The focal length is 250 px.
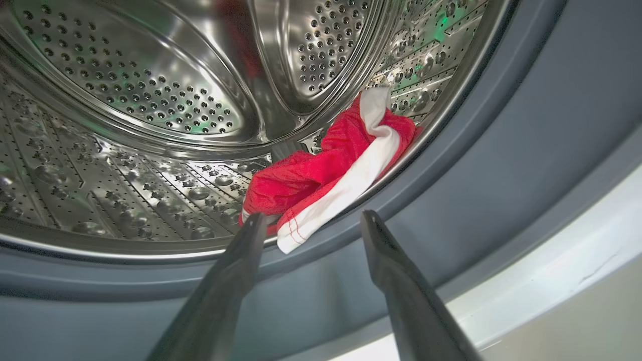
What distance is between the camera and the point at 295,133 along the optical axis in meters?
0.41
